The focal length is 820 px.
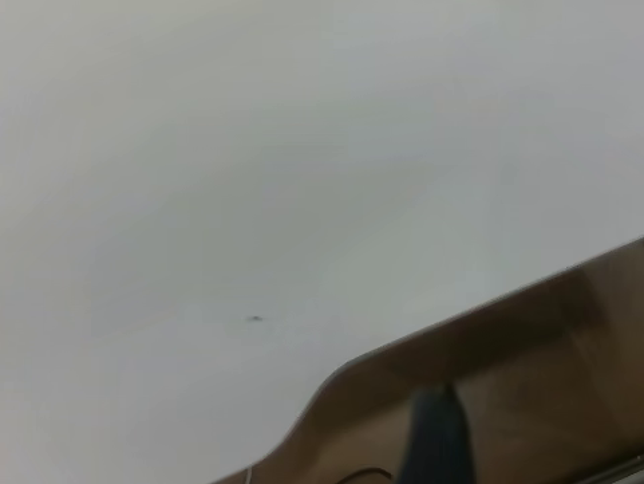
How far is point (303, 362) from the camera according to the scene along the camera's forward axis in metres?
0.369

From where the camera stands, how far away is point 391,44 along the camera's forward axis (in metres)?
0.406

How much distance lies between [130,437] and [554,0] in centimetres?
29.1

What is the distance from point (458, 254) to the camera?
381mm

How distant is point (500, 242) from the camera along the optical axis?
0.381 meters

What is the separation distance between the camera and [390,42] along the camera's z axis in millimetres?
407

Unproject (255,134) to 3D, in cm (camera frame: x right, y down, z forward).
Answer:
(-3.2, -5.2, 39.9)

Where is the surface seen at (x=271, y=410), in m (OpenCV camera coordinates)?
(-0.023, 0.075, 0.364)

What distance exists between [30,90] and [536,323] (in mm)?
266

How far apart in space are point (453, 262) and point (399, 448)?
0.090 meters

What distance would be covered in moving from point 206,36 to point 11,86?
96mm

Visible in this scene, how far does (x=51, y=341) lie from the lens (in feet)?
1.243

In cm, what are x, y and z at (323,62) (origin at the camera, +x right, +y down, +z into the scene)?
(0.1, -8.8, 40.5)

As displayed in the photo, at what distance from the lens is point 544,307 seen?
15.04 inches

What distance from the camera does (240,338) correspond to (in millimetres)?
375

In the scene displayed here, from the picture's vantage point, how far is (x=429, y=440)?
10.7 cm

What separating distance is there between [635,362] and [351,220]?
14.9cm

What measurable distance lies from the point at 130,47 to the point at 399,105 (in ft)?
0.439
